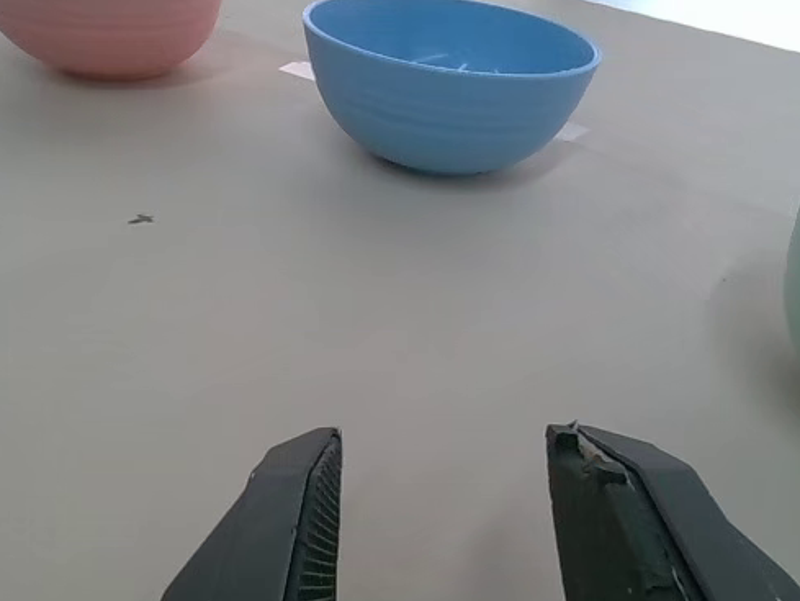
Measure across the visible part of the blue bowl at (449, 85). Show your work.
Real span ≈ 10.7 cm
Endpoints: (312, 66), (576, 104)
Apparent span = √((576 - 312)² + (104 - 66)²) = 267 px
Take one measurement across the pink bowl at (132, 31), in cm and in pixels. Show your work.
Real span ≈ 9.9 cm
Endpoints: (2, 31), (210, 31)
Apparent span = 210 - 2 = 208 px
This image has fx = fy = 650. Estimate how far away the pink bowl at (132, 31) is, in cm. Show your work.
Depth = focal length × real span / apparent span = 650 × 9.9 / 208 = 30.9 cm
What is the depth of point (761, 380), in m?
0.209
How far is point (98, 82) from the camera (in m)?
0.343
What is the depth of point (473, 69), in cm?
34.3
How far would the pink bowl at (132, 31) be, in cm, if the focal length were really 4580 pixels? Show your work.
Depth = focal length × real span / apparent span = 4580 × 9.9 / 208 = 218.0 cm
